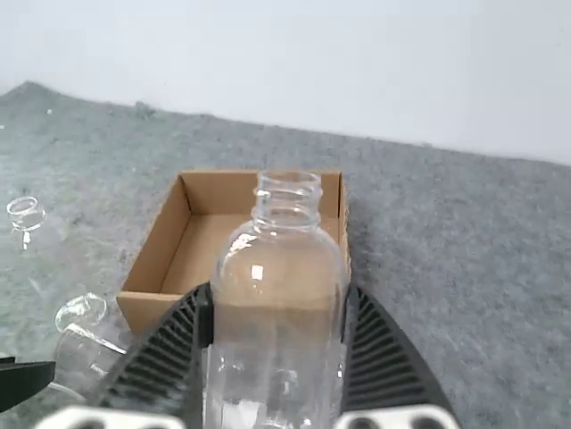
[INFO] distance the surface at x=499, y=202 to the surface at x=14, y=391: 457 mm
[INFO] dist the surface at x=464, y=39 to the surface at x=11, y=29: 706 mm
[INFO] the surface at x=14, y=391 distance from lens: 212 mm
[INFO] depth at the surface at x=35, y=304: 352 mm
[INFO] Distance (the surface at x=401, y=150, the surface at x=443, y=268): 192 mm
